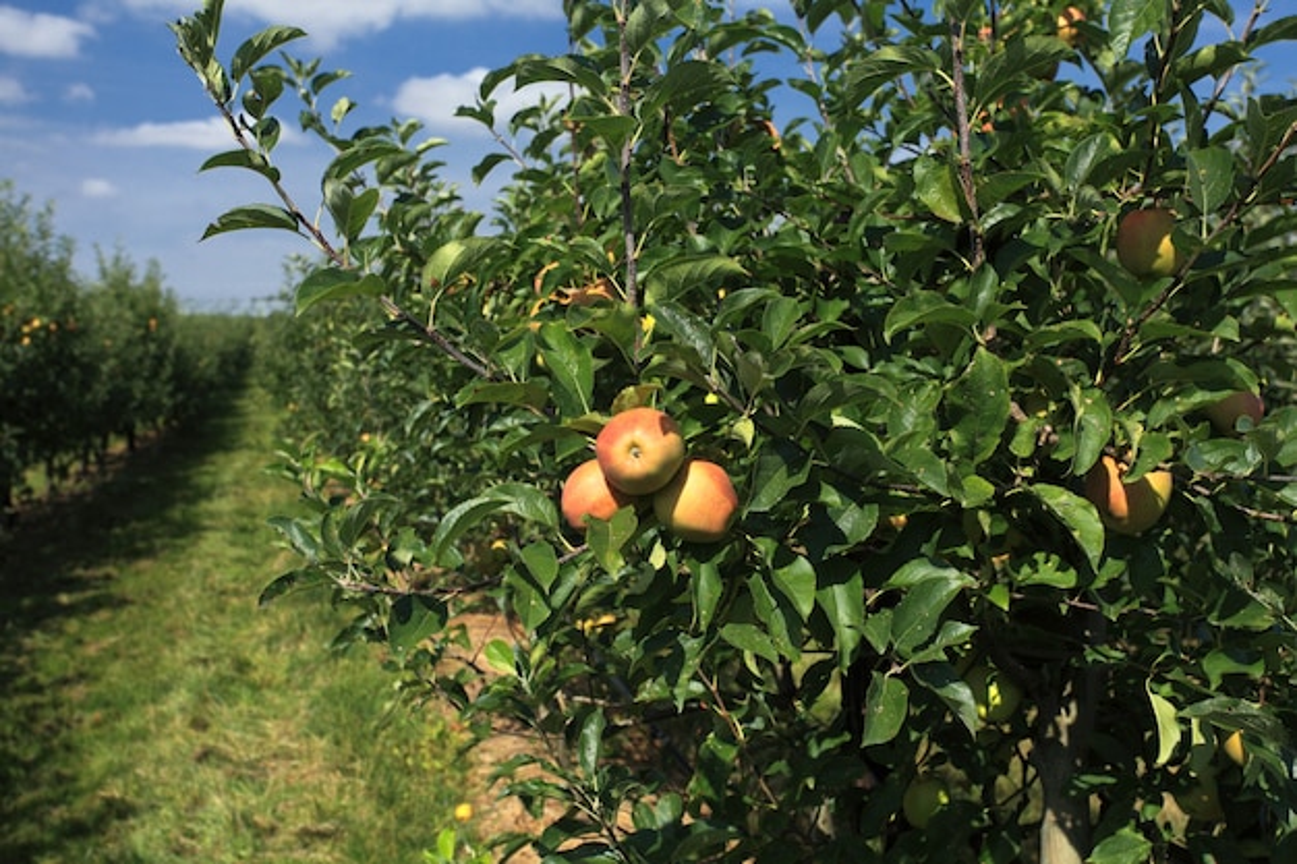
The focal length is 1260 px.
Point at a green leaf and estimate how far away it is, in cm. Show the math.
Location: (490, 506)
Edges: (434, 533), (548, 496)
Size in pixels = √((548 − 434)² + (533 − 496)²) = 120 px
Actual size ≈ 10.2 cm
Depth = focal length × actual size / size in pixels = 1260 × 10.2 / 120 = 107.1 cm
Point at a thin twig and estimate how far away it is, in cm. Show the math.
Location: (966, 144)
Edges: (954, 19), (976, 268)
Size in pixels = √((976 − 954)² + (268 − 19)²) = 250 px
Actual size ≈ 23.1 cm
Depth = focal length × actual size / size in pixels = 1260 × 23.1 / 250 = 116.4 cm
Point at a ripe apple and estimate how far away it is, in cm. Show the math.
Location: (639, 450)
Edges: (603, 473), (678, 427)
Size in pixels = √((678 − 603)² + (473 − 427)²) = 88 px
Actual size ≈ 7.0 cm
Depth = focal length × actual size / size in pixels = 1260 × 7.0 / 88 = 100.2 cm
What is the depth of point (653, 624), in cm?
121.2
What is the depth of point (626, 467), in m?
1.003
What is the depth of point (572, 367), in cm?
112.0
